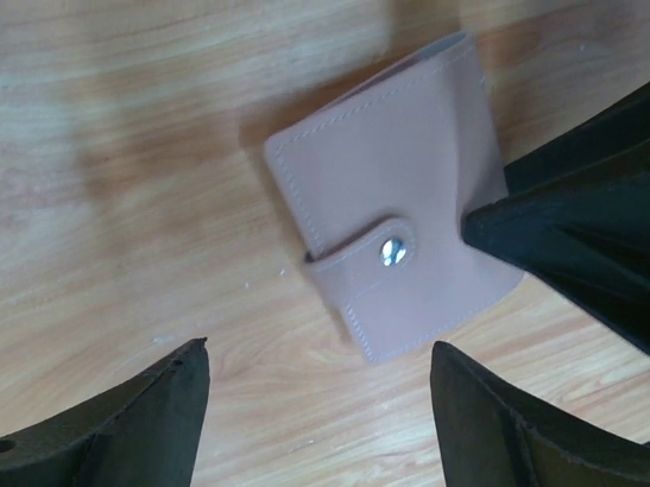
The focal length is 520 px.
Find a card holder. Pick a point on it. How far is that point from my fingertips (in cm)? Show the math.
Where the fingertips would meet: at (318, 350), depth ≈ 14.9 cm
Card holder: at (385, 165), depth ≈ 17.2 cm
Forward = object depth - fingertip depth = 17.2 - 14.9 = 2.3 cm
Right of the fingertips ≈ 2.2 cm
Down from the fingertips ≈ -5.9 cm
Distance = √(forward² + right² + down²) = √(2.3² + 2.2² + (-5.9)²) = 6.7 cm
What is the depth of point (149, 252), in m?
0.178
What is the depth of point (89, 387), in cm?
19.4
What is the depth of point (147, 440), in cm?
9.5
